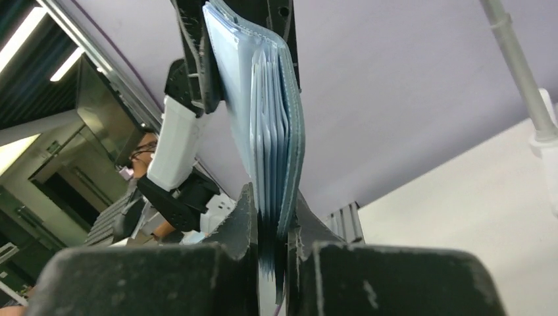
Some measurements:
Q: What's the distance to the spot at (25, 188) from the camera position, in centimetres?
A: 423.0 centimetres.
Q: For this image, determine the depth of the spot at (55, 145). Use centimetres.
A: 429.7 centimetres.
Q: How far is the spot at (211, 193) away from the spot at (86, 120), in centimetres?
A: 52.4 centimetres.
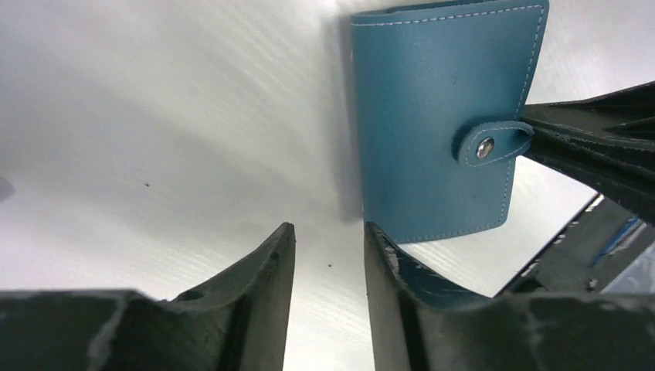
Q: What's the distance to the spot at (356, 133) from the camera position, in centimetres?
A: 15.8 centimetres.
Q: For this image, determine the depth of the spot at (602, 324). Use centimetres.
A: 3.2 centimetres.
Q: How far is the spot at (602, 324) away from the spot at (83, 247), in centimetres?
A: 16.9 centimetres.
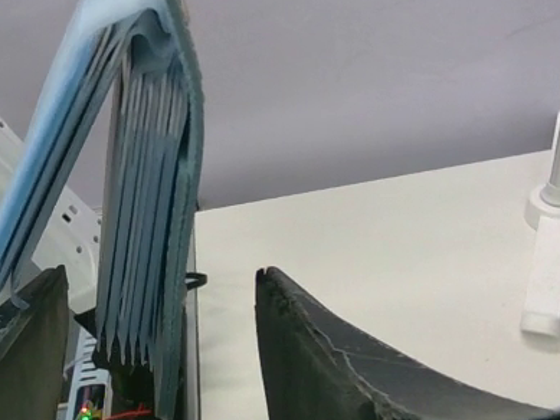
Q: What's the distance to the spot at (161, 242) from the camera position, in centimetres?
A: 10.4 centimetres.
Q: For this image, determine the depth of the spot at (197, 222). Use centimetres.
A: 78.4 centimetres.
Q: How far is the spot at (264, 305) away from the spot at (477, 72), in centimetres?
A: 71.6 centimetres.
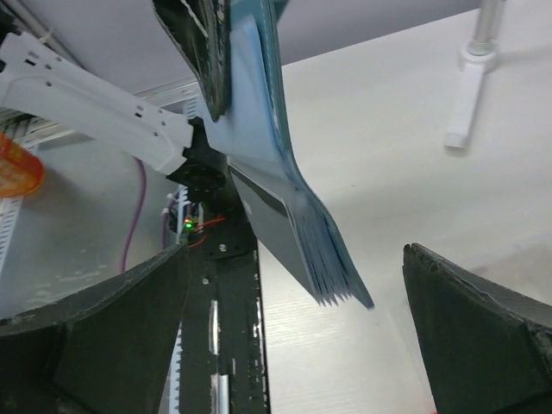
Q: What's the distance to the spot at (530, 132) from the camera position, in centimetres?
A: 49.3 centimetres.
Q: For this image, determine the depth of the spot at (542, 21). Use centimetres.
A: 57.1 centimetres.
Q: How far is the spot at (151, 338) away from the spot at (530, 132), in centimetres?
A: 56.3 centimetres.
